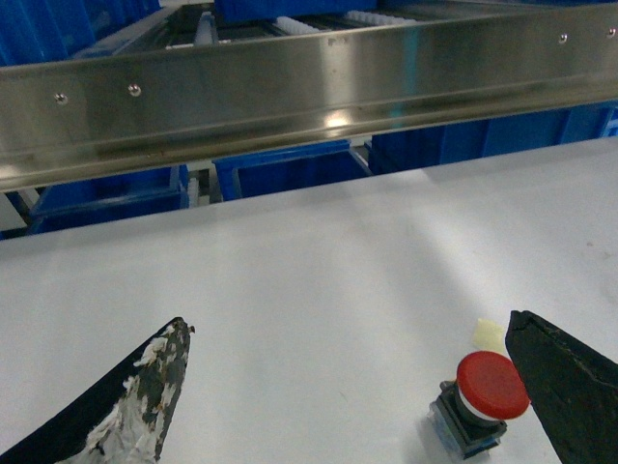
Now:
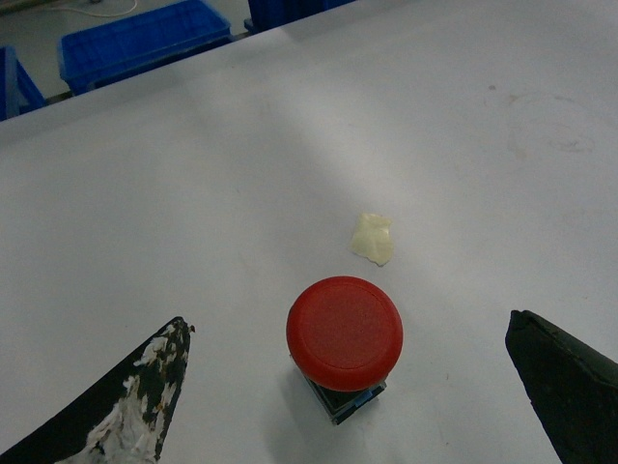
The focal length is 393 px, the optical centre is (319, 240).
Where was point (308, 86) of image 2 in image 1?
[442, 217]
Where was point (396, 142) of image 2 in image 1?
[509, 271]
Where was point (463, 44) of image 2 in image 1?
[567, 206]
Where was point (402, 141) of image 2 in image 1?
[513, 271]
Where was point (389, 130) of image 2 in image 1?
[504, 262]
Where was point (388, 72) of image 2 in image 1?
[504, 218]
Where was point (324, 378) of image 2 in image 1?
[481, 409]
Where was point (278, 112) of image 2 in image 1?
[419, 232]
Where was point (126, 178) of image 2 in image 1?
[308, 258]
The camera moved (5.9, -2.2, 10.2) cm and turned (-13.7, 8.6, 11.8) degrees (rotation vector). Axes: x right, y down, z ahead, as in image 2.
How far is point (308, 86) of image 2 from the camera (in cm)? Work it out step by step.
Same point in image 1: (442, 217)
Lens distortion: small
With the camera's turn undone = (442, 217) rotated by (13.7, -8.6, -11.8) degrees = (367, 103)
Shift in x = 367 - 308 = 59 px
Pixels from centre = 367 - 319 = 48 px
Depth = (focal length · move right - pixels from centre · move ahead) / shift = (393 · 5.9 - 48 · 10.2) / 59 = (2318.7 - 489.6) / 59 = 1829.1 / 59 = 31.0 cm
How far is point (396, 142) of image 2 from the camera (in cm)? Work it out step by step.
Same point in image 1: (509, 271)
Lens distortion: small
With the camera's turn undone = (509, 271) rotated by (13.7, -8.6, -11.8) degrees = (437, 145)
Shift in x = 437 - 396 = 41 px
Pixels from centre = 437 - 319 = 118 px
Depth = (focal length · move right - pixels from centre · move ahead) / shift = (393 · 5.9 - 118 · 10.2) / 41 = (2318.7 - 1203.6) / 41 = 1115.1 / 41 = 27.2 cm
